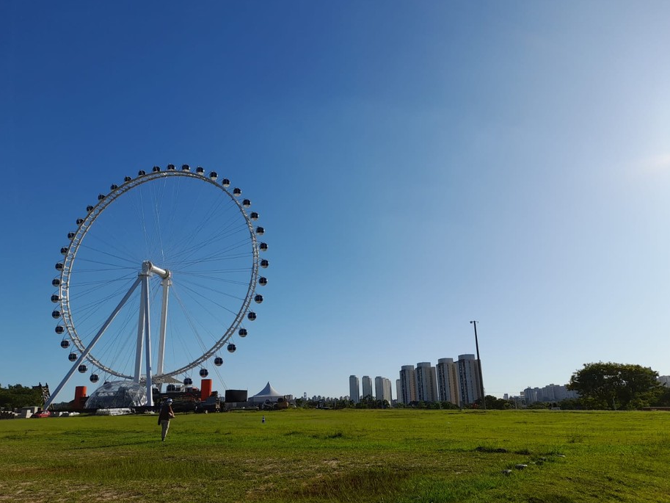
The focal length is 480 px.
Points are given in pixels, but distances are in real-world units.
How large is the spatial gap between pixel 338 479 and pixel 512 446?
7032 mm

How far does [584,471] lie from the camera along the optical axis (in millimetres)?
10577

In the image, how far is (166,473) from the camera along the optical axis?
40.6ft

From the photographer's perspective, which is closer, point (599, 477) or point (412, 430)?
point (599, 477)

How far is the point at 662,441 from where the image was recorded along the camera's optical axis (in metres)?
16.3

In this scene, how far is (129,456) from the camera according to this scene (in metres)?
16.0

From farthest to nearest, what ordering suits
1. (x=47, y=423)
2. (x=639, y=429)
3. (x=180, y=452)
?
1. (x=47, y=423)
2. (x=639, y=429)
3. (x=180, y=452)

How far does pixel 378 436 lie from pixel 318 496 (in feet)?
40.5

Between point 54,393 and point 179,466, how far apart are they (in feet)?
243

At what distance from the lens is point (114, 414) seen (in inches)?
2812

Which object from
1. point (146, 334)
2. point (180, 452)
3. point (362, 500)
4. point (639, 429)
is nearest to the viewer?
point (362, 500)

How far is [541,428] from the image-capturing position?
24.6 metres

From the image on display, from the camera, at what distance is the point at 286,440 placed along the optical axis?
19.9m

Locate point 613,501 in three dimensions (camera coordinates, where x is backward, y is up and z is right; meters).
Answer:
(-8.39, -4.40, 4.90)

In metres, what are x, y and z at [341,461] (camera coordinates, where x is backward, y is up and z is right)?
(-13.25, -5.83, 0.18)

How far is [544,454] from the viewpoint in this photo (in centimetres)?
1309

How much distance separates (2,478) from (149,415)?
51684 millimetres

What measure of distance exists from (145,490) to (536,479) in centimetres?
830

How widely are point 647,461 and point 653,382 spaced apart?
76.2 metres

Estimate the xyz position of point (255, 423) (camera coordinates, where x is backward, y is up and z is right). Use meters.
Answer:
(-34.78, -12.50, -5.76)

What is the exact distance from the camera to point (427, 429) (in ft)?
80.2

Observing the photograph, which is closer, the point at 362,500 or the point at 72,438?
the point at 362,500

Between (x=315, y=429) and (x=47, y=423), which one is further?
(x=47, y=423)
